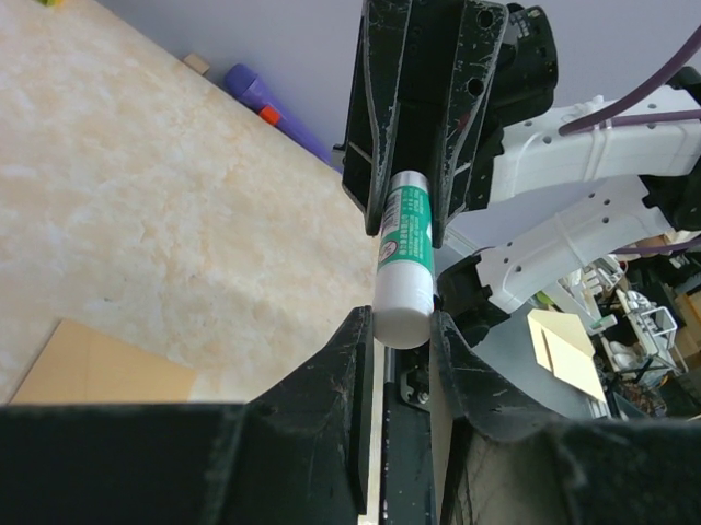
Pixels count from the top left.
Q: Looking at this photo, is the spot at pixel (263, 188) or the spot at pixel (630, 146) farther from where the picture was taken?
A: the spot at pixel (263, 188)
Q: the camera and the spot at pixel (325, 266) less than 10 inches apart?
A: no
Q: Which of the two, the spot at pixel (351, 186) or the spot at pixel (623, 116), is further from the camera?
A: the spot at pixel (623, 116)
